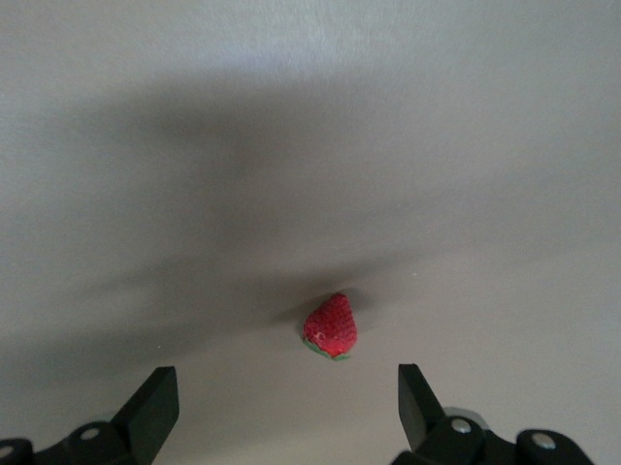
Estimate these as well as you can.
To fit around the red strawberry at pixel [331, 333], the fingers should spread 3.0 centimetres.
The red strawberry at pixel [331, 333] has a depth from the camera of 21.3 centimetres.
